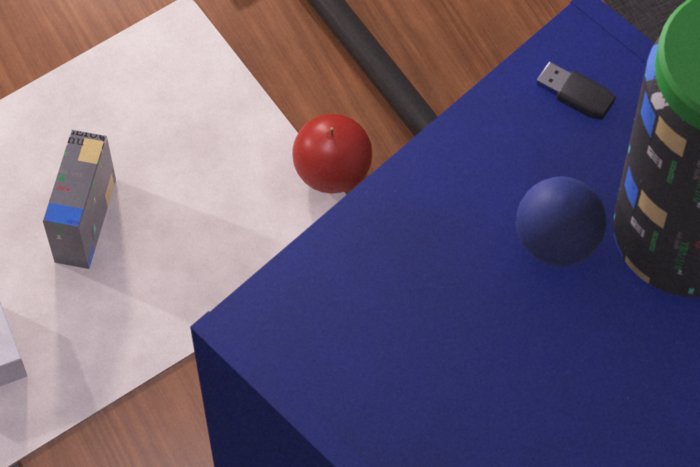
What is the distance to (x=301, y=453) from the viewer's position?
0.933 metres

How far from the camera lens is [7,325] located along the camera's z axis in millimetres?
1597

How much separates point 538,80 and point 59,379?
72.0 cm

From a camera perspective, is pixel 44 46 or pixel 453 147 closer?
pixel 453 147

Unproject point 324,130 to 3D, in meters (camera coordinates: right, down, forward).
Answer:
(-0.020, -0.080, 1.646)

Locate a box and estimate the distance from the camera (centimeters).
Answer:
(79, 199), 160.5 centimeters

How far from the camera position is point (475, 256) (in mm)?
952

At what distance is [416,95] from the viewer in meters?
1.703

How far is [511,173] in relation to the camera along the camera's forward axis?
3.188 feet

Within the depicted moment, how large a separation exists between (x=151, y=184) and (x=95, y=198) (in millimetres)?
70

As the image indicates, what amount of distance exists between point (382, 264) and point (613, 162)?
119 millimetres

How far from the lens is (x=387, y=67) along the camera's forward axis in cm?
171.4

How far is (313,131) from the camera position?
1.648 meters

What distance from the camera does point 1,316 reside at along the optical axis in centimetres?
160.0

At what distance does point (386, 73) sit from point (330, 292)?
0.783 metres

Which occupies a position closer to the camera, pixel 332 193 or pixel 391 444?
pixel 391 444

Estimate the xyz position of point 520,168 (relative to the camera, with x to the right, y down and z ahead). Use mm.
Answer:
(78, -30, 973)

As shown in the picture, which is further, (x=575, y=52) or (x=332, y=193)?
(x=332, y=193)
